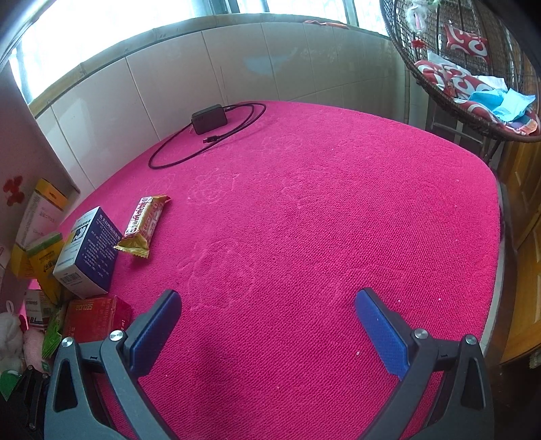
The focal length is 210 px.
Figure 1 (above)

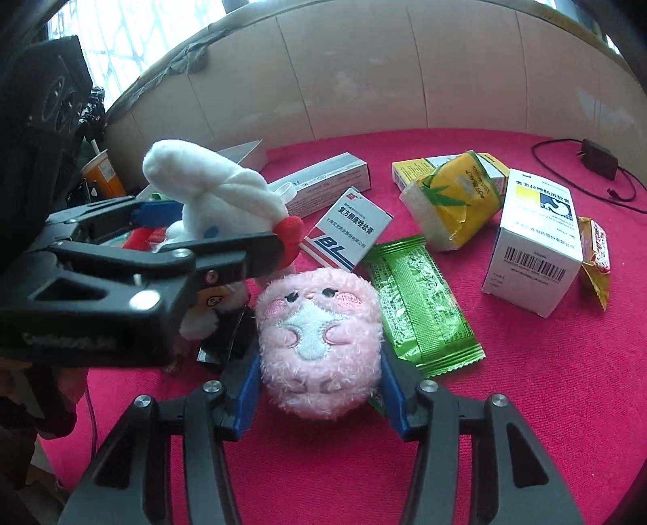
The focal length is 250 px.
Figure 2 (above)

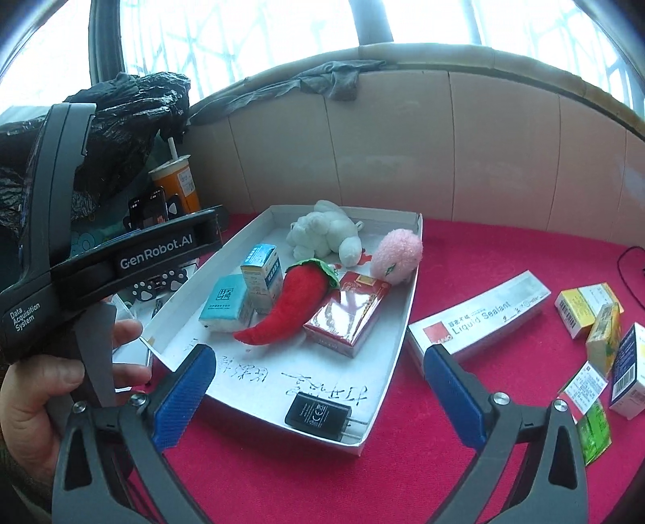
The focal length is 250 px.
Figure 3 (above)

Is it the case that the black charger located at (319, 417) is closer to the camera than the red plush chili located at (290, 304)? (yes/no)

Yes

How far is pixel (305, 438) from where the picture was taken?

16.3 centimeters

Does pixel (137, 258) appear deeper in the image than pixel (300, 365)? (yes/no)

No

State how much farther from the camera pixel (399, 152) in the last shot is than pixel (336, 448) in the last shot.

19.8 centimeters

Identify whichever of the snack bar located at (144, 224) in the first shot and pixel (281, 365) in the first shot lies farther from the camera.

The snack bar located at (144, 224) in the first shot

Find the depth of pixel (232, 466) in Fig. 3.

14.7 centimeters

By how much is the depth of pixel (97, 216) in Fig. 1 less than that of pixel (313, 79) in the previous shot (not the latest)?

15.0 centimeters

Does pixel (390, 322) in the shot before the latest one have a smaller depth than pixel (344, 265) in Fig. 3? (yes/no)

Yes

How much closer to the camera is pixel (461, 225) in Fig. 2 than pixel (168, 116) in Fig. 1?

26.4 centimeters

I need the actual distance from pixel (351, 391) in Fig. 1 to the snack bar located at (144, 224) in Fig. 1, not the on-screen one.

21.0 centimeters

